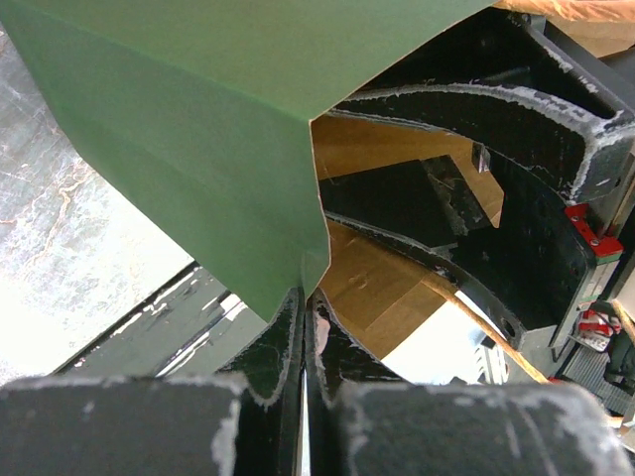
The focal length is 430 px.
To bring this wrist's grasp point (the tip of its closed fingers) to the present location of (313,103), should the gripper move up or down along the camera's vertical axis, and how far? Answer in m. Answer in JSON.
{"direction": "up", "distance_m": 0.050}

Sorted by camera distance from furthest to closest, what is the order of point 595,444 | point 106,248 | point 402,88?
1. point 106,248
2. point 402,88
3. point 595,444

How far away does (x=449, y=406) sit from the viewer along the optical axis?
3.2cm

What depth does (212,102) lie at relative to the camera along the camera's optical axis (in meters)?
0.116

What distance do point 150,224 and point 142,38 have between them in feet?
0.796

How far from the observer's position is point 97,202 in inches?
12.72

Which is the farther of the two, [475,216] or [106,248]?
[106,248]

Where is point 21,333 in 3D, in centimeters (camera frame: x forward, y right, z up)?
(31.0, -21.9, -7.1)

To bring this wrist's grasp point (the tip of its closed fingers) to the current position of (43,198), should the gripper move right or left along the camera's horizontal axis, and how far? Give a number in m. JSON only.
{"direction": "left", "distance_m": 0.190}

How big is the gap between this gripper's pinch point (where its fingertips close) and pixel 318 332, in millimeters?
51

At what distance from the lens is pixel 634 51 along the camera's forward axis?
144mm

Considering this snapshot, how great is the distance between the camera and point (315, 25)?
11.3 cm

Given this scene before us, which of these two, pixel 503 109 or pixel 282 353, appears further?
pixel 503 109

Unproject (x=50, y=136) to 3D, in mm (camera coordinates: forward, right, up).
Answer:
(292, -185, 70)

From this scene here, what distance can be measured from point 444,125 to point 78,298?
0.313 m

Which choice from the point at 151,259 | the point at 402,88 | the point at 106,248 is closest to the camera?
the point at 402,88

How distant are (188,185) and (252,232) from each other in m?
0.037

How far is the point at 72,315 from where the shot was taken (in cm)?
33.1

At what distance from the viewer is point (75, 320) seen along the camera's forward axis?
1.094 feet

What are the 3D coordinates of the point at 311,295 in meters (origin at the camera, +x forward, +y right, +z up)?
(0.128, -0.002, -0.017)

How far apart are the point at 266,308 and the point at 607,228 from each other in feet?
0.400

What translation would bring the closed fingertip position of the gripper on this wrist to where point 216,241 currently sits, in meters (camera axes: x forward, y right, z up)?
(0.025, -0.037, 0.018)

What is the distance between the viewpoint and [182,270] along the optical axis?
38.6cm

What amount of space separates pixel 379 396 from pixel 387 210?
16.7cm

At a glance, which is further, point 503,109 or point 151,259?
point 151,259

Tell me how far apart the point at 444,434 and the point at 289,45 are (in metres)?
0.104

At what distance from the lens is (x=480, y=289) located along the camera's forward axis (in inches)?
6.63
